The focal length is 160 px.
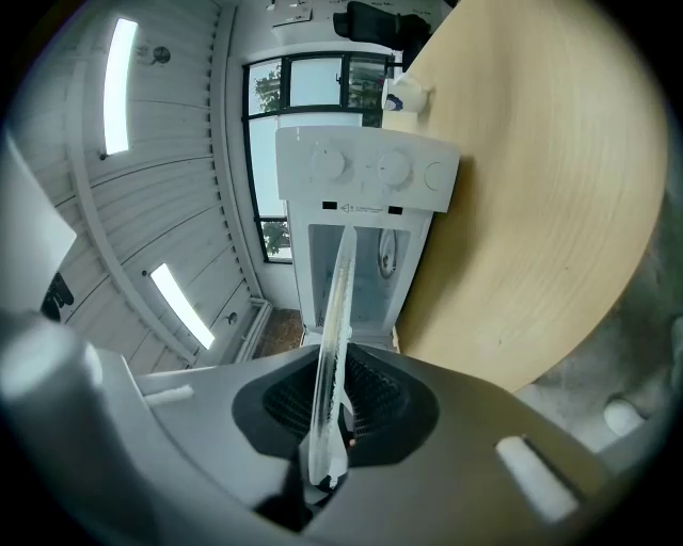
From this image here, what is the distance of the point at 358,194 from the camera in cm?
21.0

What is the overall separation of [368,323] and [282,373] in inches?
15.66

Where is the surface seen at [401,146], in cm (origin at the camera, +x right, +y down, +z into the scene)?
(7.5, -15.5, 16.5)

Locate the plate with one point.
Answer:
(338, 299)

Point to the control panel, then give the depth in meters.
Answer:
(369,176), 0.192 meters

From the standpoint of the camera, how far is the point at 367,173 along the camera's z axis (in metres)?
0.189

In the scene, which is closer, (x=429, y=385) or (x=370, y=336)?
(x=429, y=385)

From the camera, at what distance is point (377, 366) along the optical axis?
0.076 m

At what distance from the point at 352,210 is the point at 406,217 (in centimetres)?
8.6

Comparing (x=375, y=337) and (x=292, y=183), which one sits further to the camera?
(x=375, y=337)

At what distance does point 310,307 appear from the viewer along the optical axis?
1.252ft

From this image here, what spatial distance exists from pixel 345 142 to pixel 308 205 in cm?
10.1

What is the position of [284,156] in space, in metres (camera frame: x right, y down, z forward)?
(-0.075, -0.149, 0.177)

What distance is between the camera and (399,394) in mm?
60

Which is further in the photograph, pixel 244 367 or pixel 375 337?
pixel 375 337

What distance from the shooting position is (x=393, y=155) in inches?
6.79

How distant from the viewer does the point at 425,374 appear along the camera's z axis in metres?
0.063

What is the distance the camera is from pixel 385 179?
0.626ft

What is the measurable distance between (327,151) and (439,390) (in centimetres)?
24.1
